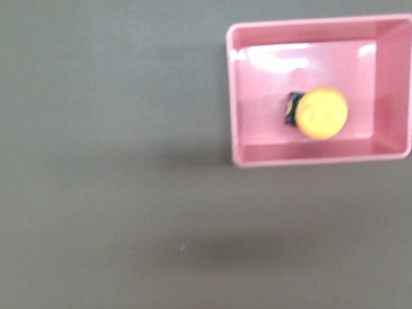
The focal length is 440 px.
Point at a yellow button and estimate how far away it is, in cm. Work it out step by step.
Position in the image: (321, 112)
Edge pixels: (302, 132), (340, 93)
Size in the image = sqrt((340 - 302)**2 + (132 - 93)**2) = 54 px
Actual size ~ 4.1 cm
Distance from the camera = focal length * actual size / size in the image = 440 * 4.1 / 54 = 33.4 cm
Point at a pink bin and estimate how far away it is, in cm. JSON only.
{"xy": [244, 101], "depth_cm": 41.0}
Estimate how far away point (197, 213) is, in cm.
43.9
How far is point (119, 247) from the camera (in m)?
0.447
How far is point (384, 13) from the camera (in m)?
0.391
